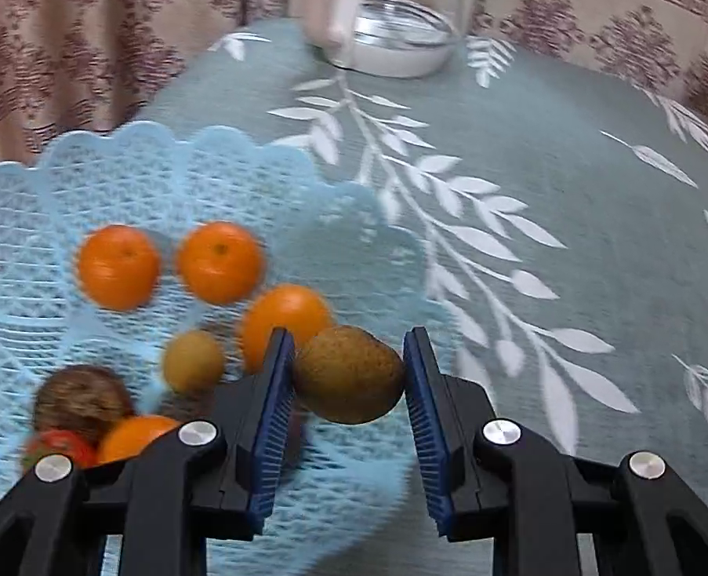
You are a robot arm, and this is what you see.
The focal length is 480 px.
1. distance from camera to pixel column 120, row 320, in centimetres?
around 20 centimetres
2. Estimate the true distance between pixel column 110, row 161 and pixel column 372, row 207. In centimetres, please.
around 13 centimetres
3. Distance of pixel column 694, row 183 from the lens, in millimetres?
around 387 millimetres
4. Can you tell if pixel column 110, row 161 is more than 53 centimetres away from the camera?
no
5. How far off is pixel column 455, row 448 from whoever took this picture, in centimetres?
around 8 centimetres
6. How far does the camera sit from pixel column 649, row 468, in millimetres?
around 66 millimetres
